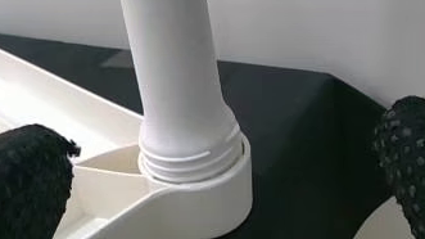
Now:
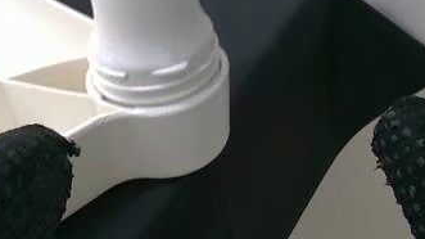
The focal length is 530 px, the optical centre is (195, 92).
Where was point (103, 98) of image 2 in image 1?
[153, 177]
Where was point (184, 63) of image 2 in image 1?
[215, 146]
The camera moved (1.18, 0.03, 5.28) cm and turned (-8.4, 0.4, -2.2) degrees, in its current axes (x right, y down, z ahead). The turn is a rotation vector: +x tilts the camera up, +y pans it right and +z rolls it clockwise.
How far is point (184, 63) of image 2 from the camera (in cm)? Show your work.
Same point in image 1: (215, 146)
Lens distortion: small
Without the rotation = (215, 146) rotated by (8.4, -0.4, 2.2) degrees = (211, 69)
Shift in x = 211 - 184 = 27 px
Pixels from centre = 211 - 195 = 16 px
Depth = (focal length · move right - pixels from centre · move ahead) / shift = (530 · 1.18 - 16 · 5.28) / 27 = (625.4 - 84.48) / 27 = 540.92 / 27 = 20.0 cm
